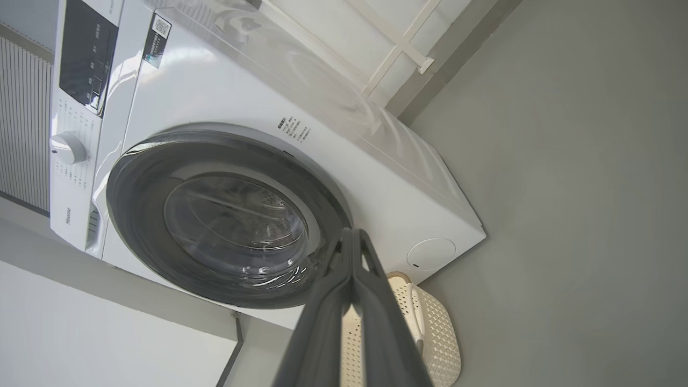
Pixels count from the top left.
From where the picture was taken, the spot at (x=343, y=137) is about 0.408 meters away.
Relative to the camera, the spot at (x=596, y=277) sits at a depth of 0.348 meters.
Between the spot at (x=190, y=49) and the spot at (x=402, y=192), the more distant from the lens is the spot at (x=402, y=192).
